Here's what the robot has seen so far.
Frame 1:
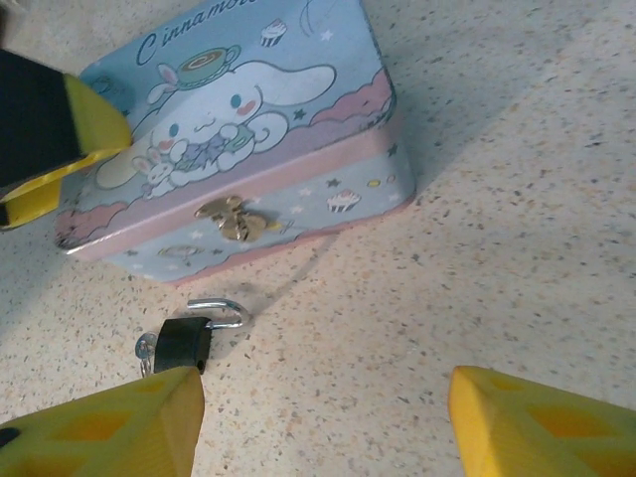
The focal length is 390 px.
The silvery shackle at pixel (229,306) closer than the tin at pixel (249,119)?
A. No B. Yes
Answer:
A
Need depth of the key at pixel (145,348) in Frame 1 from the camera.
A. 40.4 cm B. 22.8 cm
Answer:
B
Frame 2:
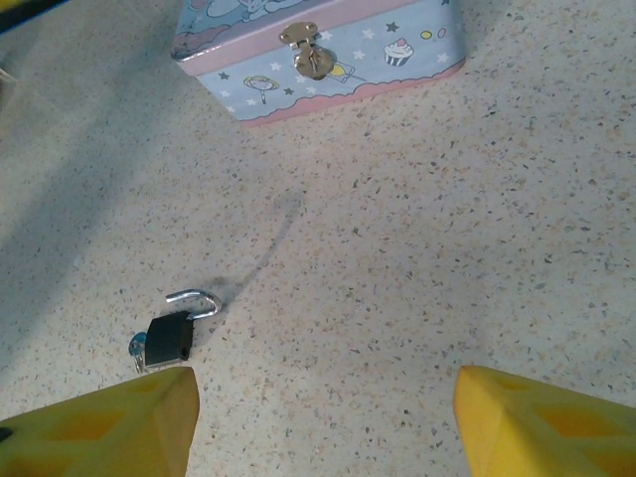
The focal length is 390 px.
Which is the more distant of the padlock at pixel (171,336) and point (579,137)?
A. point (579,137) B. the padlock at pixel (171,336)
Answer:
B
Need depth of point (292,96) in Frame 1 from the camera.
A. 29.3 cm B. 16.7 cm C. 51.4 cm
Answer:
B
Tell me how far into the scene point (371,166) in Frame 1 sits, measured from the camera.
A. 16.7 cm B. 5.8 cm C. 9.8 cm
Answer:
A
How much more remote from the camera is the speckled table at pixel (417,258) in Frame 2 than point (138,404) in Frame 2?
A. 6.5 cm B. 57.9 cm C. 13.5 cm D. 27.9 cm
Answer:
C
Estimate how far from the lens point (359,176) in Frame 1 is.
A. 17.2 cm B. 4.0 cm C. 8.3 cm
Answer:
A
